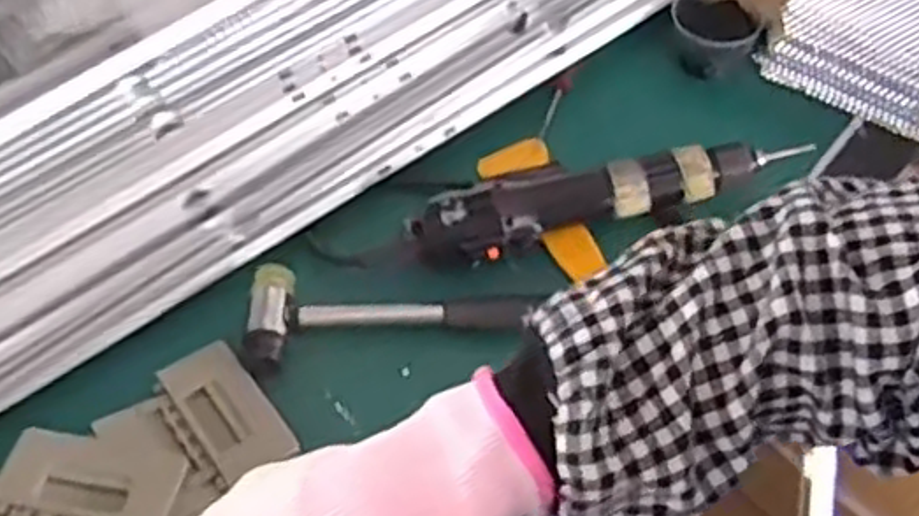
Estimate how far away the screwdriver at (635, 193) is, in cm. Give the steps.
Opposite edges: (410, 250), (812, 144)
Physical size parallel to the image plane ≈ 26.6 cm
Size in the image = √((812 - 410)² + (250 - 144)²) = 416 px
Focal length ≈ 990 px
Distance from the camera = focal length × physical size / size in the image = 990 × 26.6 / 416 = 63.3 cm
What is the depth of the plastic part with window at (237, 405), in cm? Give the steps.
Opposite edges: (186, 356), (258, 467)
Physical size parallel to the image plane ≈ 7.3 cm
Size in the image = √((258 - 186)² + (467 - 356)²) = 132 px
Distance from the camera = focal length × physical size / size in the image = 990 × 7.3 / 132 = 54.8 cm
